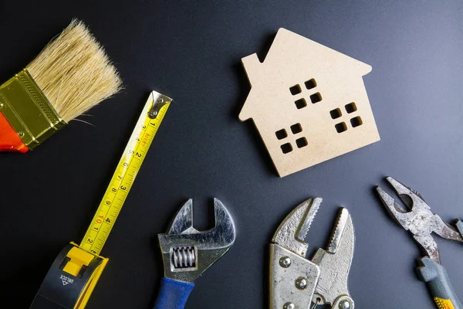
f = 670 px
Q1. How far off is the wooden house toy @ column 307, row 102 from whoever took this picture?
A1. About 19.1 inches.

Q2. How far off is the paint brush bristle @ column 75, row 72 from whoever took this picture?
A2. About 18.5 inches.

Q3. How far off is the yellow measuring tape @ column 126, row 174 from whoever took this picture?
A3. About 19.0 inches.

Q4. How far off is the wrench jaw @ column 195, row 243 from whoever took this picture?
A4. About 18.9 inches.

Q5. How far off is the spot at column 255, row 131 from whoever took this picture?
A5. About 19.4 inches.

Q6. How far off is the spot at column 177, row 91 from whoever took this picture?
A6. About 19.3 inches.

